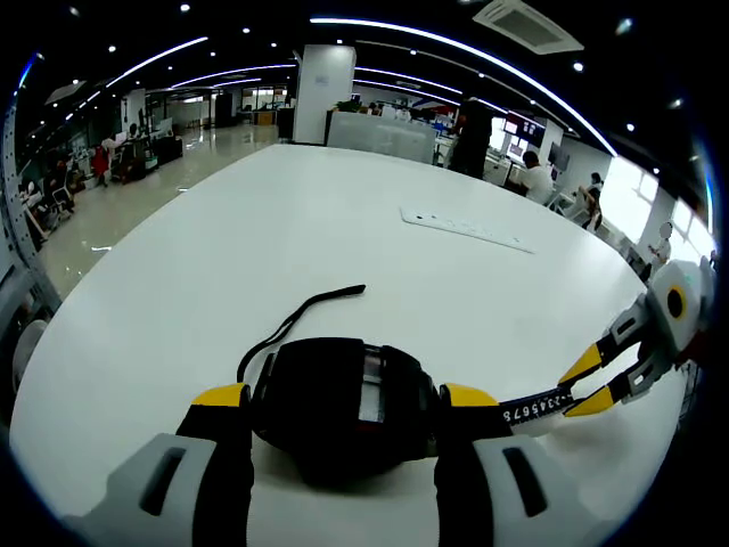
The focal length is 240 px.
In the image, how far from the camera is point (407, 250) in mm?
330

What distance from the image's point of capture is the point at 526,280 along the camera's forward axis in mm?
321

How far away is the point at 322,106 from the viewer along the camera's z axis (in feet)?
12.97

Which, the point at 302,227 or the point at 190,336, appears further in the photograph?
the point at 302,227

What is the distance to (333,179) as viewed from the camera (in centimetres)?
53.0

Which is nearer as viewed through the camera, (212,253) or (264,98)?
(212,253)

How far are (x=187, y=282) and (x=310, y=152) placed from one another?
2.285 feet

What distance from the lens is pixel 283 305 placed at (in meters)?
0.22

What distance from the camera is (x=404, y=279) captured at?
278mm

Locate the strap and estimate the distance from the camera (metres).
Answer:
(340, 293), 0.241 metres

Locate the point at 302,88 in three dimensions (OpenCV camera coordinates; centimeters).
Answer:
(-104.8, -390.2, 373.1)

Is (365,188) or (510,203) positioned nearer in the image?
(365,188)

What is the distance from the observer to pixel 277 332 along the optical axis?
0.20 metres

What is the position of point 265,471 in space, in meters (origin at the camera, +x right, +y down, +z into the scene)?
(-0.056, 0.123, 0.112)

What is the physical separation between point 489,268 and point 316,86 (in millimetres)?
5248

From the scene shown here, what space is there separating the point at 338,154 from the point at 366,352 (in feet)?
2.66

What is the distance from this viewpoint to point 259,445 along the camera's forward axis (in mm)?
125

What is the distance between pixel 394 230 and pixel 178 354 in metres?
0.33
